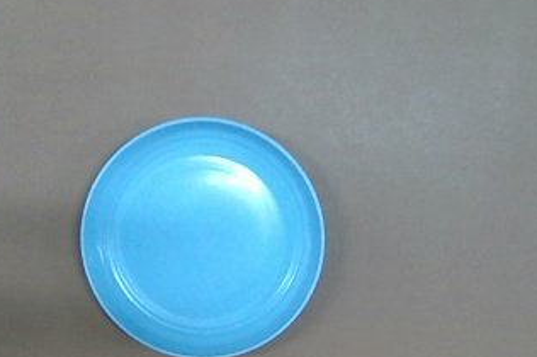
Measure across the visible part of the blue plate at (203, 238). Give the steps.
Physical size ≈ 19.9 cm
Edges: (79, 238), (325, 238)
Size in the image = 325 − 79 = 246 px
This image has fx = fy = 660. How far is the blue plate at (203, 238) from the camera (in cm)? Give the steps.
Distance = focal length × physical size ÷ size in the image = 660 × 19.9 ÷ 246 = 53.4 cm
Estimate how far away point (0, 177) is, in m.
0.55
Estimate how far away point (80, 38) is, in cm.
53.3
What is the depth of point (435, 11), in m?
0.52
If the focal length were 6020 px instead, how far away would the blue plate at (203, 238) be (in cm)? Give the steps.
Distance = focal length × physical size ÷ size in the image = 6020 × 19.9 ÷ 246 = 487.0 cm
